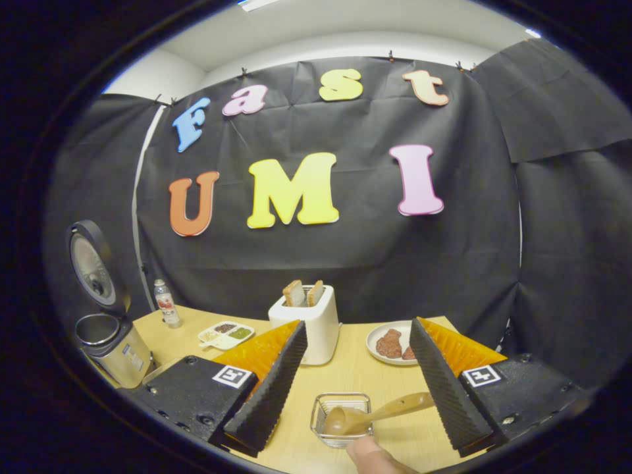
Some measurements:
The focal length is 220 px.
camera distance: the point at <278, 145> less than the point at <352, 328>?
No.

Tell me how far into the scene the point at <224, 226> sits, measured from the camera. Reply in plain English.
In camera coordinates, the point at <224, 226> has a depth of 80.1 centimetres.

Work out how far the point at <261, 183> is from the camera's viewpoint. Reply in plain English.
The range from the camera to the point at <261, 183> is 79.9 centimetres.

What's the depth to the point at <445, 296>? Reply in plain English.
The point at <445, 296> sits 64.1 centimetres from the camera.

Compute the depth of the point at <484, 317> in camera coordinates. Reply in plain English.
From the viewpoint of this photo, the point at <484, 317> is 60.9 centimetres away.

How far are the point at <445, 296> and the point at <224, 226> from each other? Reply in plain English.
Going straight from the point at <445, 296> to the point at <224, 226> covers 91.0 centimetres.

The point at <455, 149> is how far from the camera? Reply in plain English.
From where the picture was taken, the point at <455, 149> is about 61.8 centimetres away.

